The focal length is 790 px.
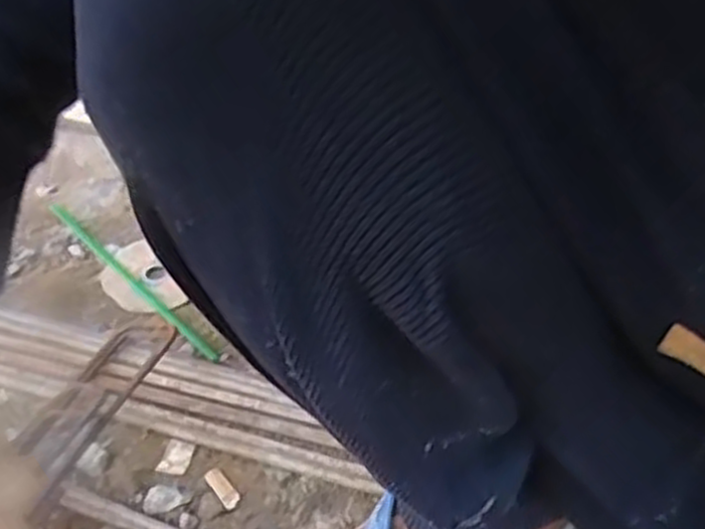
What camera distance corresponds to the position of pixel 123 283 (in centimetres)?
65.0

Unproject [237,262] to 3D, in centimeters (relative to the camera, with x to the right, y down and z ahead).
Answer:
(-2.9, -0.1, 20.2)

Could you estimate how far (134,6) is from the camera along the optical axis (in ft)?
0.635

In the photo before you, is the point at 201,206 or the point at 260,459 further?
the point at 260,459

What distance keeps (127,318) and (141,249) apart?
7.2 centimetres

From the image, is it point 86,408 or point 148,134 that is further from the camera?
point 86,408

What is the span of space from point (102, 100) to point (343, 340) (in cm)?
8.4

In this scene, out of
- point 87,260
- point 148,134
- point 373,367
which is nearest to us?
point 148,134

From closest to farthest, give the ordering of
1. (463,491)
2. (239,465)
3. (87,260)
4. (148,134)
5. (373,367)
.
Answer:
(148,134), (373,367), (463,491), (239,465), (87,260)

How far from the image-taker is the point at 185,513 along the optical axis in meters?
0.515

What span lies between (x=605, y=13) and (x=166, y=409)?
457 mm

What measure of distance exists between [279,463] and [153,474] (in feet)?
0.275

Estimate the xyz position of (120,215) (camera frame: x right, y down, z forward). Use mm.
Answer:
(-205, -44, 711)

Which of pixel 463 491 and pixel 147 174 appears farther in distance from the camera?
pixel 463 491

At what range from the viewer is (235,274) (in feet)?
0.676

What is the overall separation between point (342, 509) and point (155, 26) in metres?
0.390

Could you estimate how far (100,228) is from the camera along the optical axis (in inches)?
27.60

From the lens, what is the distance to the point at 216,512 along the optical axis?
51.6 centimetres

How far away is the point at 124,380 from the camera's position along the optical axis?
0.570 metres

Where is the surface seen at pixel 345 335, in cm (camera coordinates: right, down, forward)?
(-0.2, 1.8, 20.3)

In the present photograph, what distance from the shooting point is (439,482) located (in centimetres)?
26.2

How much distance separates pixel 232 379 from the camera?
1.866ft

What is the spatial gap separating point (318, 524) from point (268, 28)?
399 mm
